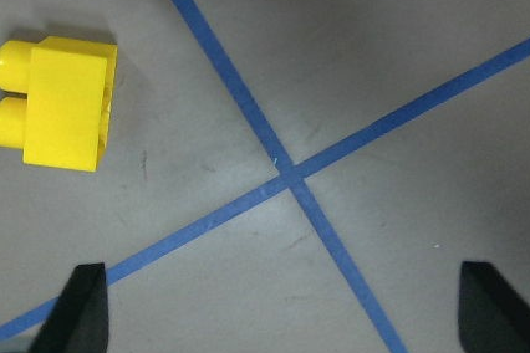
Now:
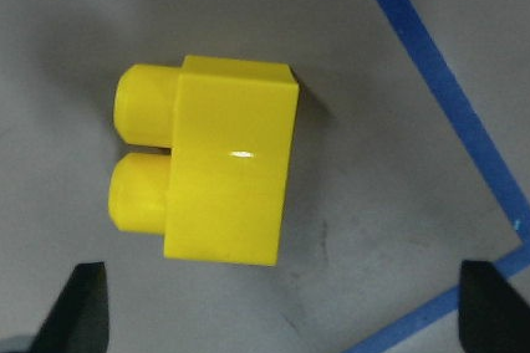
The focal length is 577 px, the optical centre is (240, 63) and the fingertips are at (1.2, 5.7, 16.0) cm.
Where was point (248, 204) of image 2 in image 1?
[76, 131]
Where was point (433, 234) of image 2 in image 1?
[218, 164]
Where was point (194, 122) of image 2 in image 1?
[41, 78]
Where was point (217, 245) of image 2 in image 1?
[56, 156]
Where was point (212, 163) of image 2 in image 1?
[52, 104]
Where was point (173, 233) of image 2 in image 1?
[28, 147]
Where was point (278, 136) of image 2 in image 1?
[94, 88]
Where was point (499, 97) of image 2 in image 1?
[260, 74]
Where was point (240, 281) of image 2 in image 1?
[85, 189]
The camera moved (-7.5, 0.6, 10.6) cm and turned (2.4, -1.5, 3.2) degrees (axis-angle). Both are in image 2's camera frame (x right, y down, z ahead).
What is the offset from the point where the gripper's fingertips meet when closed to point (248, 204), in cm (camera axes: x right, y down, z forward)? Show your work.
In image 1: (76, 131)
Lens distortion: small
Corrected for the turn = (76, 131) rotated by (-2.4, 1.5, -3.2) degrees = (96, 164)
Shift in x = 96 - 248 = -152 px
Pixels from centre = 96 - 240 = -144 px
Depth = (focal length * move right - pixels from centre * move ahead) / shift = (577 * (-7.5) - (-144) * 10.6) / (-152) = (-4327.5 - (-1526.4)) / (-152) = -2801.1 / (-152) = 18.4 cm
Right of the camera = (x - centre x) * depth / focal length = (248 - 240) * 18.4 / 577 = 0.3 cm
Down from the camera = (y - centre y) * depth / focal length = (204 - 63) * 18.4 / 577 = 4.5 cm
From the fingertips = (right, down, depth) - fingertips = (0.3, 4.5, 18.4) - (1.2, 5.7, 16.0) = (-0.9, -1.2, 2.4) cm
Would closing now pinch that exact spot? no
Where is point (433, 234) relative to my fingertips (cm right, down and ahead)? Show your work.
In image 1: (218, 164)
Lens distortion: small
Corrected for the turn = (218, 164) rotated by (-2.4, 1.5, -3.2) degrees = (239, 190)
Shift in x = 239 - 433 = -194 px
Pixels from centre = 239 - 240 = -1 px
Depth = (focal length * move right - pixels from centre * move ahead) / shift = (577 * (-7.5) - (-1) * 10.6) / (-194) = (-4327.5 - (-10.6)) / (-194) = -4316.9 / (-194) = 22.3 cm
Right of the camera = (x - centre x) * depth / focal length = (433 - 240) * 22.3 / 577 = 7.5 cm
Down from the camera = (y - centre y) * depth / focal length = (234 - 63) * 22.3 / 577 = 6.6 cm
From the fingertips = (right, down, depth) - fingertips = (7.5, 6.6, 22.3) - (1.2, 5.7, 16.0) = (6.3, 0.9, 6.3) cm
Would closing now pinch that exact spot? no
